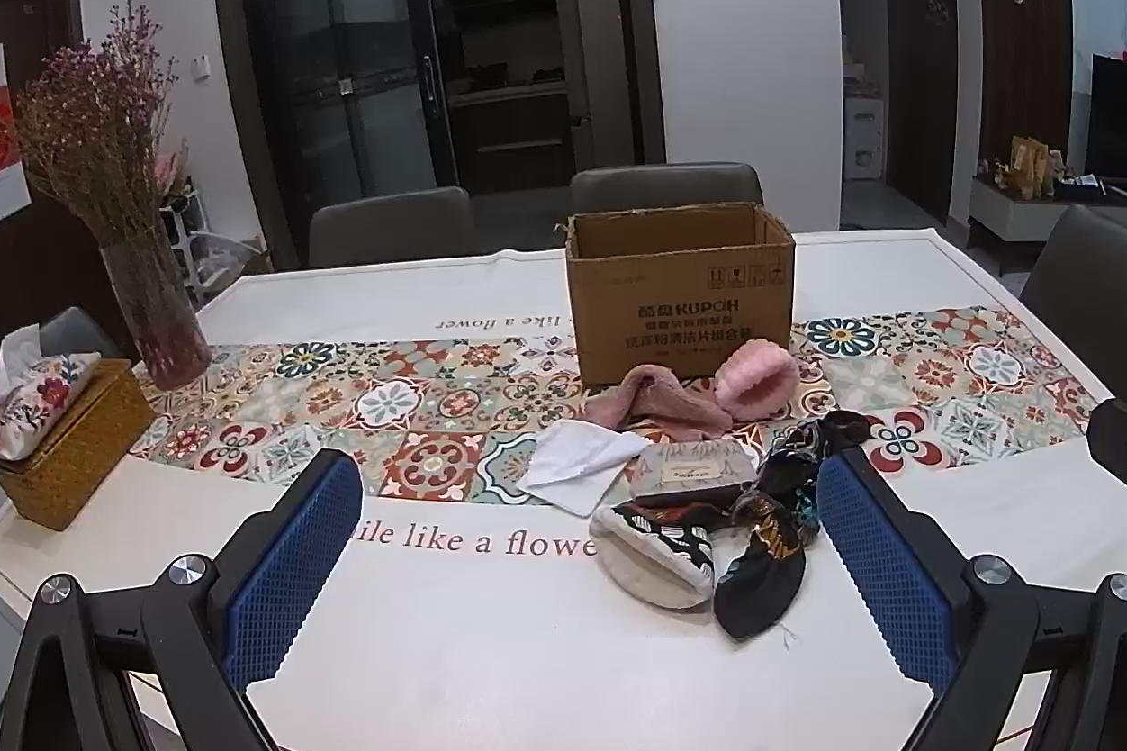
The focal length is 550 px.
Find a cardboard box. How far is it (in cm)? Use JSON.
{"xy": [672, 287], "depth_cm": 53.9}
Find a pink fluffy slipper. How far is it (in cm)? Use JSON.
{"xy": [757, 381], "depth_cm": 50.1}
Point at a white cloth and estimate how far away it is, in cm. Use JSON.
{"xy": [577, 457], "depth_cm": 48.6}
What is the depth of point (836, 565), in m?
0.355
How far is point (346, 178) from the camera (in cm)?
192.2
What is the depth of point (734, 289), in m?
0.538
